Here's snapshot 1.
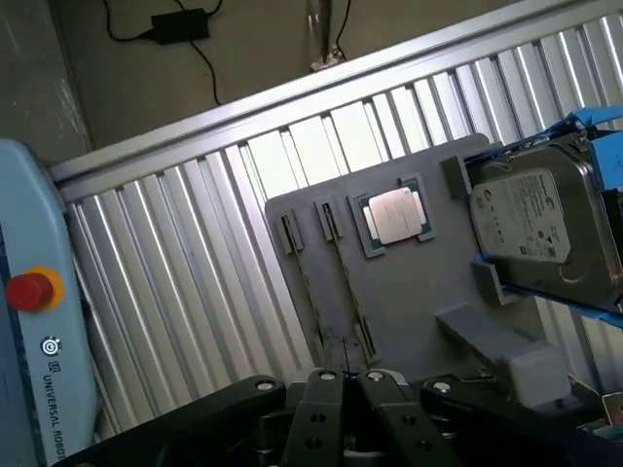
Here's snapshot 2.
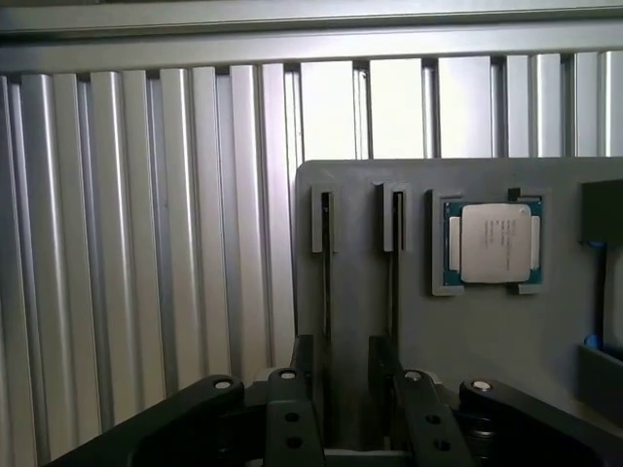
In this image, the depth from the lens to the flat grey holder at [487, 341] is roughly 8.6 inches.
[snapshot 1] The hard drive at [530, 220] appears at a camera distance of 9.8 inches.
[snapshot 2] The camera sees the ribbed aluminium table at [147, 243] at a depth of 8.9 inches.
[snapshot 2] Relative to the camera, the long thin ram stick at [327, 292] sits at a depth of 8.6 inches.
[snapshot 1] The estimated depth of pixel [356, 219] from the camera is 13.0 inches.
